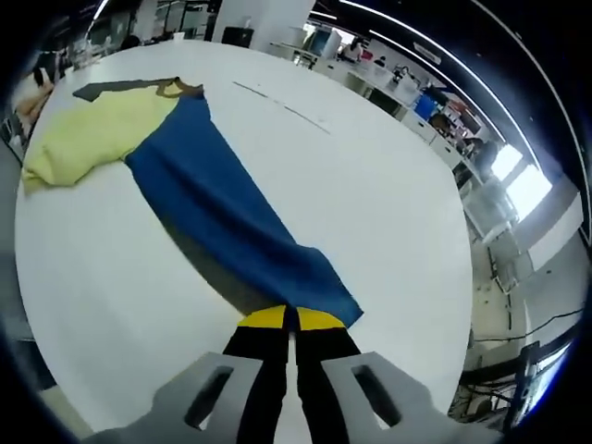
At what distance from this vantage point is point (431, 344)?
0.548 feet

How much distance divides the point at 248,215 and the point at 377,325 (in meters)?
0.172

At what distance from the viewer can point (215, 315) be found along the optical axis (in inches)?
5.21

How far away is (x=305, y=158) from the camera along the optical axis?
0.915 ft

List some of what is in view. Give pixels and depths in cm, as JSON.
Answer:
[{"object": "blue sleeve", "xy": [231, 223], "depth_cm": 17.5}]

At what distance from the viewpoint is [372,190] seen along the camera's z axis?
0.960ft

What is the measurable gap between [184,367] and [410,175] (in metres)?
0.516

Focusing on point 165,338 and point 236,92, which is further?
point 236,92

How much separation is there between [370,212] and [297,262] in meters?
0.148

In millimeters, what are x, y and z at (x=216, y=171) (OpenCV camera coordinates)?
(-85, -59, 209)

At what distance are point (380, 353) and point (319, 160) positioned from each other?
270 mm

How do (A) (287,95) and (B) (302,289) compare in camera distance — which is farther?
(A) (287,95)

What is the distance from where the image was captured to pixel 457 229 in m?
0.353

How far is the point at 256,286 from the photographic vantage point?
153 millimetres

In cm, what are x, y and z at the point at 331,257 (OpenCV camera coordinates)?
(4.2, 3.6, 19.7)

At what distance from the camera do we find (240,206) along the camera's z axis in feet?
0.619

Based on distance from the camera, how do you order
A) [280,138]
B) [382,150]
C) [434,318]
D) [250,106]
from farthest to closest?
[382,150] > [250,106] > [280,138] > [434,318]

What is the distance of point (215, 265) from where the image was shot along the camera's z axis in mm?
155
